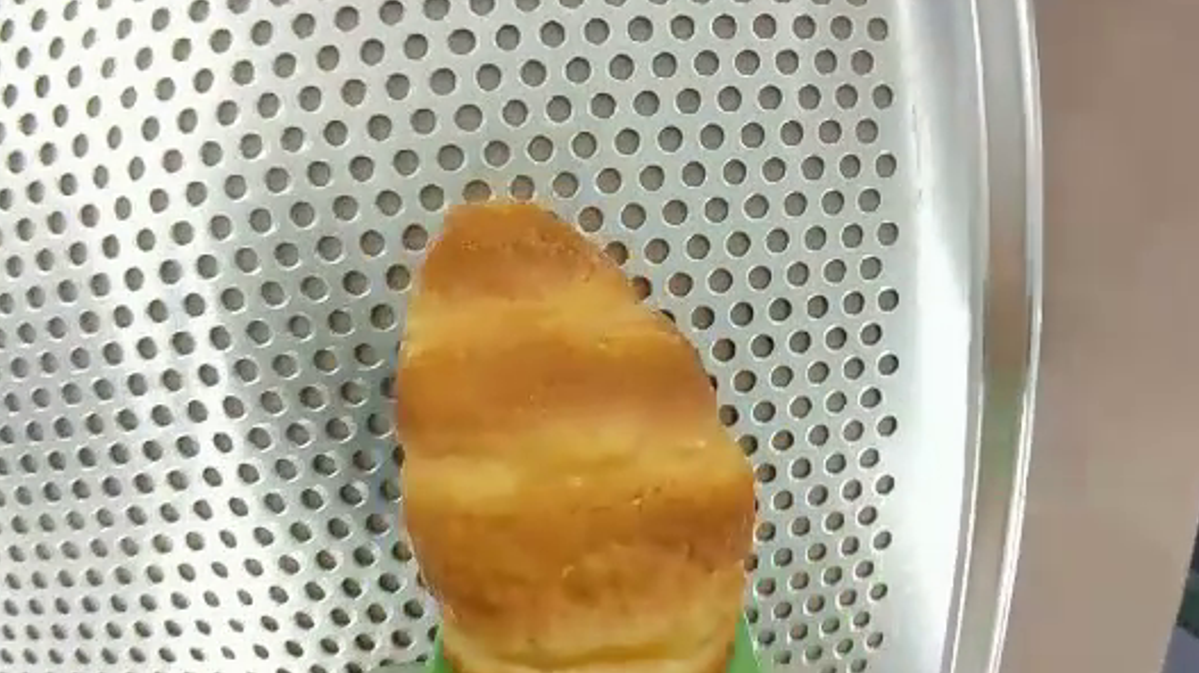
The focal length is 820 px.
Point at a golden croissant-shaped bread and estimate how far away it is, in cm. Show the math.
Position in the image: (581, 499)
Edges: (420, 562), (750, 542)
Size in the image = sqrt((750 - 420)^2 + (562 - 542)^2) = 331 px
True size ≈ 4.5 cm
Depth = focal length * true size / size in the image = 820 * 4.5 / 331 = 11.1 cm
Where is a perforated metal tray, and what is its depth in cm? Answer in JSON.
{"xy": [187, 89], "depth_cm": 13.3}
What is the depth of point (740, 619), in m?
0.12
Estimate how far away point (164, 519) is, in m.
0.15
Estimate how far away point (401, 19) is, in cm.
13.7
